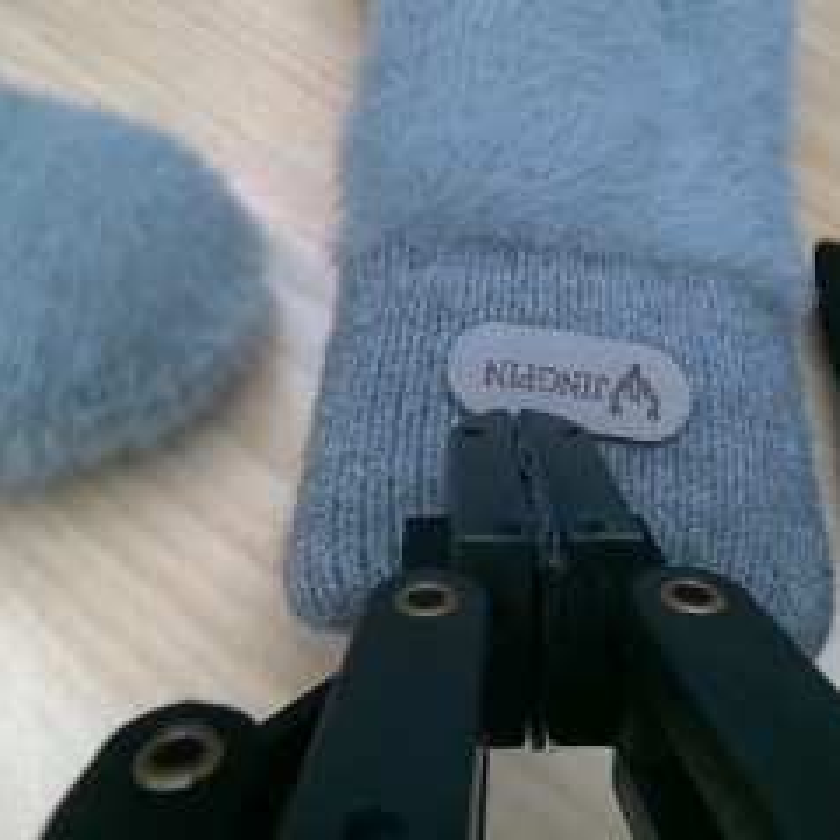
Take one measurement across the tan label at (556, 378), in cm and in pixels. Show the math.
Actual span: about 3.8 cm
Opposite edges: (448, 359), (692, 403)
Span in pixels = sqrt((692 - 448)^2 + (403 - 359)^2) = 248 px
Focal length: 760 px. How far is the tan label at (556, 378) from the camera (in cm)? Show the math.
Depth = focal length * actual span / span in pixels = 760 * 3.8 / 248 = 11.6 cm
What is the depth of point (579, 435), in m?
0.098
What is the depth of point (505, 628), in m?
0.077
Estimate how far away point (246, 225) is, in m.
0.142
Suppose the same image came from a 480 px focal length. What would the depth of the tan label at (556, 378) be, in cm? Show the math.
Depth = focal length * actual span / span in pixels = 480 * 3.8 / 248 = 7.4 cm
